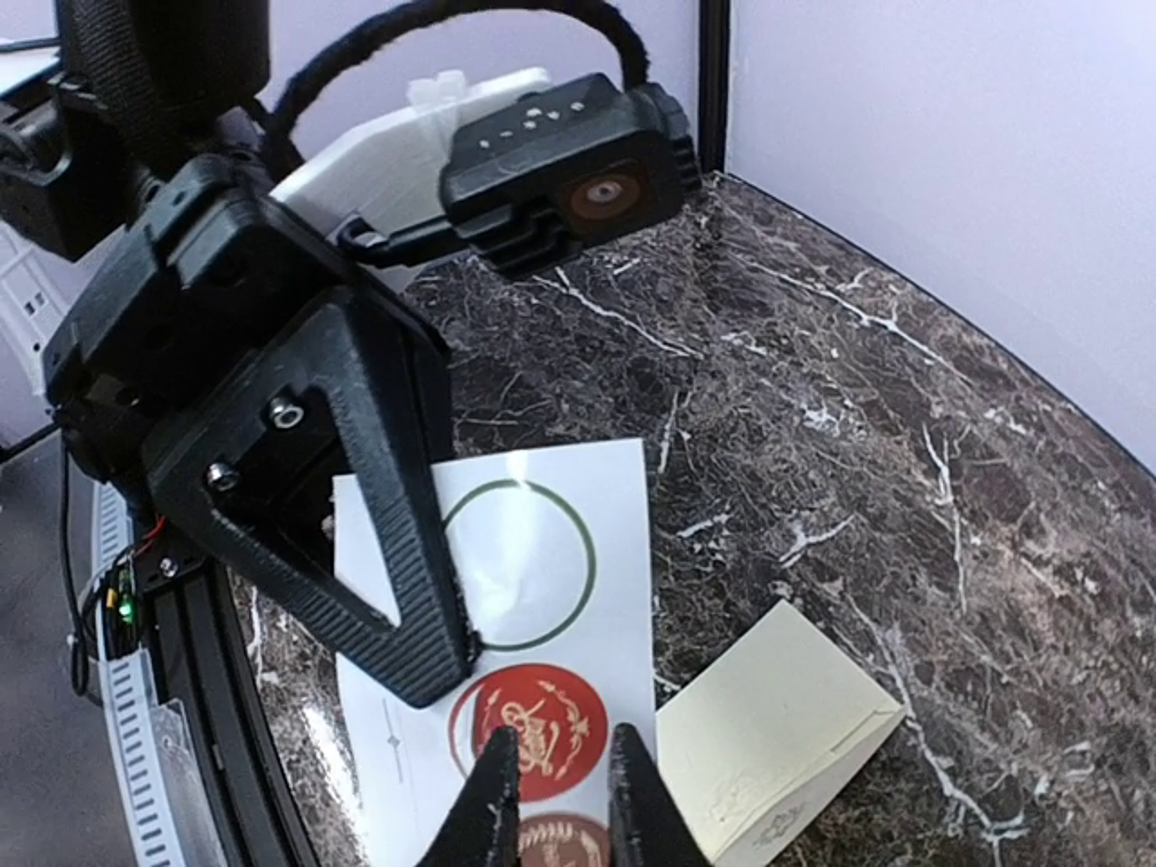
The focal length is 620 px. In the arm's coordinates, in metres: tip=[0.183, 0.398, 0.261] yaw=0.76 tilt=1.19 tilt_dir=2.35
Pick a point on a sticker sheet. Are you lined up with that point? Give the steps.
Sticker sheet: at (548, 528)
Spot straight below the gripper: (567, 766)
Error right in the image ≈ -0.002 m
Error up in the image ≈ 0.038 m
Image right, in the arm's axes = (cos(yaw), sin(yaw)) = (cos(0.76), sin(0.76)) = (0.725, 0.689)
Image up, in the arm's axes = (-sin(yaw), cos(yaw)) = (-0.689, 0.725)
Move = error right × image right + error up × image up = -0.002 × (0.725, 0.689) + 0.038 × (-0.689, 0.725) = (-0.028, 0.026) m
Goal = tip + move = (0.183, 0.398) + (-0.028, 0.026) = (0.155, 0.424) m
Distance to move = √((-0.028)² + 0.026²) = 0.038 m
Lined up (within 0.02 m)? 0.038 ≥ 0.02, so no
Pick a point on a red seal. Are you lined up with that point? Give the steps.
Red seal: at (555, 712)
Spot straight below the gripper: (567, 766)
Error right in the image ≈ -0.002 m
Error up in the image ≈ 0.009 m
Image right, in the arm's axes = (cos(yaw), sin(yaw)) = (cos(0.76), sin(0.76)) = (0.725, 0.689)
Image up, in the arm's axes = (-sin(yaw), cos(yaw)) = (-0.689, 0.725)
Move = error right × image right + error up × image up = -0.002 × (0.725, 0.689) + 0.009 × (-0.689, 0.725) = (-0.008, 0.005) m
Goal = tip + move = (0.183, 0.398) + (-0.008, 0.005) = (0.175, 0.403) m
Distance to move = √((-0.008)² + 0.005²) = 0.009 m
Lined up (within 0.02 m)? 0.009 < 0.02, so yes
